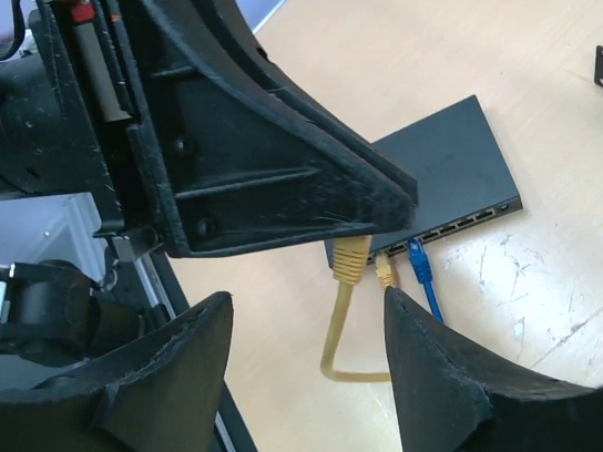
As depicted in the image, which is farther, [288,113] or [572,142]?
[572,142]

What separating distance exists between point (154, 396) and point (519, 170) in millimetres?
331

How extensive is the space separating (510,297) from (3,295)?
0.40 m

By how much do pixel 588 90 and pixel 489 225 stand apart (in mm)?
129

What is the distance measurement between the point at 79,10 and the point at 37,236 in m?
0.66

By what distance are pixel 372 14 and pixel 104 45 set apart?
411 millimetres

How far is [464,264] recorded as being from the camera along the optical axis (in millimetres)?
332

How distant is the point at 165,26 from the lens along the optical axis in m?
0.13

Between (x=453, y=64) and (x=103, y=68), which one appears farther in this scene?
(x=453, y=64)

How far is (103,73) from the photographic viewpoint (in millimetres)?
140

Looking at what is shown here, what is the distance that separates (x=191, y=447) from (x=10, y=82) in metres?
0.15

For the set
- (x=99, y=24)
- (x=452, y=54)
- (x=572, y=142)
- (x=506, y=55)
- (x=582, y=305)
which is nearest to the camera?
(x=99, y=24)

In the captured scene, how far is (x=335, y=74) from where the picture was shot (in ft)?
1.58

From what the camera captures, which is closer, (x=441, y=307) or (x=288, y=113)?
(x=288, y=113)

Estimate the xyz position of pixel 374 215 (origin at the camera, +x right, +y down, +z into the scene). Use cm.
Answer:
(2.5, -0.4, 15.1)

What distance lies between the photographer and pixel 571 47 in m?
0.35

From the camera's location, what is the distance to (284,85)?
16.1cm

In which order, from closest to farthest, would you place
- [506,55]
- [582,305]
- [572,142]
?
[582,305]
[572,142]
[506,55]

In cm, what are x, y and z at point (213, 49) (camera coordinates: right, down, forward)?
(-2.8, -5.5, 14.1)

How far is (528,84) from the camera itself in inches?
14.04

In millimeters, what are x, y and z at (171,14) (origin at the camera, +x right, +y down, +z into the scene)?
(-38, -62, 133)

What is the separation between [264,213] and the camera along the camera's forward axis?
0.16 m

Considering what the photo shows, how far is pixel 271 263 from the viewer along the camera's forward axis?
0.43 meters
